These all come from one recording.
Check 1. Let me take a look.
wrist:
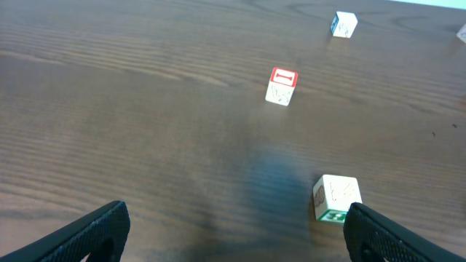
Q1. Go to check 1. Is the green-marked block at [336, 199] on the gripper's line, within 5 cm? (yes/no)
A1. No.

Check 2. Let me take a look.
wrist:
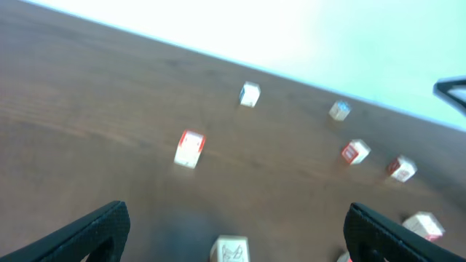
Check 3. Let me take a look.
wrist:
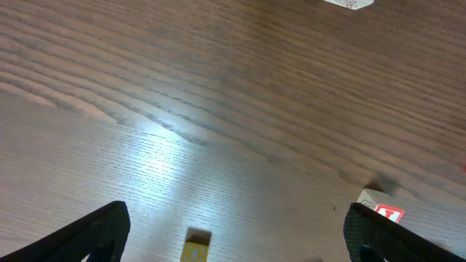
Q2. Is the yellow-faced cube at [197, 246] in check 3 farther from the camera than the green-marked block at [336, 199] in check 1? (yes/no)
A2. Yes.

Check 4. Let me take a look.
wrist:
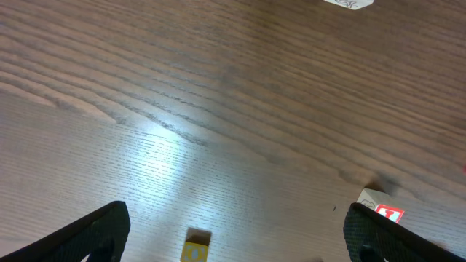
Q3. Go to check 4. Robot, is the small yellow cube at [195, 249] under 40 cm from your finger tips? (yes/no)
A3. Yes.

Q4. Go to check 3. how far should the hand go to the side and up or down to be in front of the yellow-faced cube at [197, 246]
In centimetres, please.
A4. 4.4 cm left, then 17.9 cm down.

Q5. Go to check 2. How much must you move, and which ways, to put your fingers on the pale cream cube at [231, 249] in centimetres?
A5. 0.2 cm left, then 12.8 cm down, then 8.0 cm forward.

